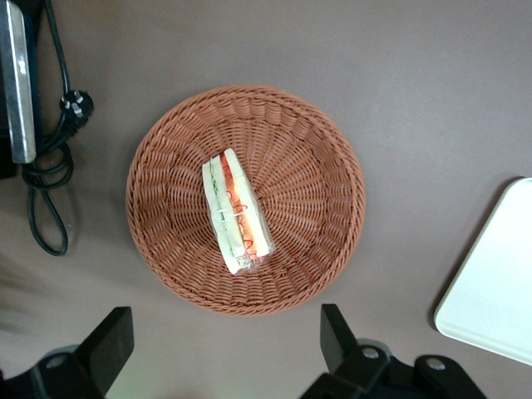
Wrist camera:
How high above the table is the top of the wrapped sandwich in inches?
Its top is 5 in up.
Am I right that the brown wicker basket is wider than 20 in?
no
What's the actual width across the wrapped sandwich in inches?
Best guess: 2 in.
